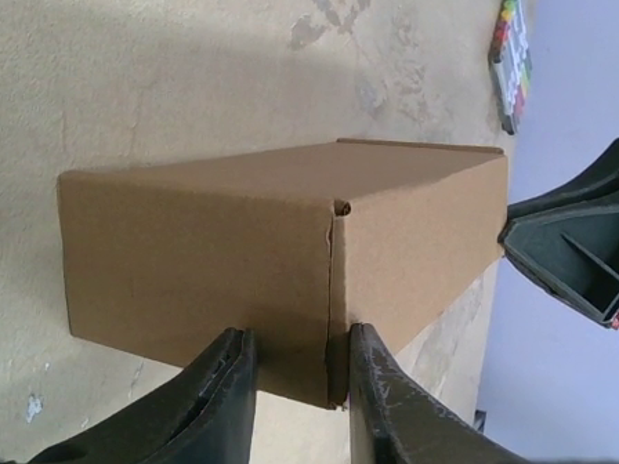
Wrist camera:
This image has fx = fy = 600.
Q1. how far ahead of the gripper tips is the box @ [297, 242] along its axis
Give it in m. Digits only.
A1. 0.009

